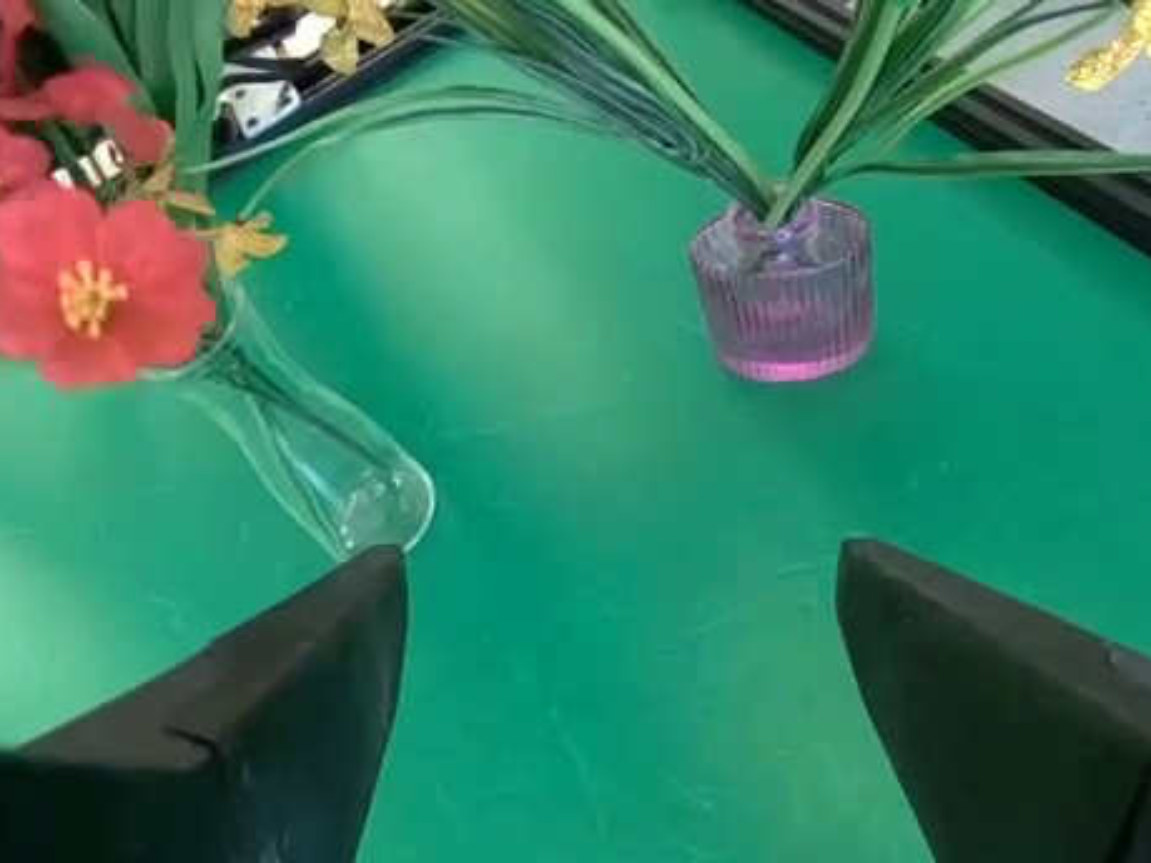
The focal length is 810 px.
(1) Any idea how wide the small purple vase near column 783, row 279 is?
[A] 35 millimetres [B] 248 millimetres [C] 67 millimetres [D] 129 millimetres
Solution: [C] 67 millimetres
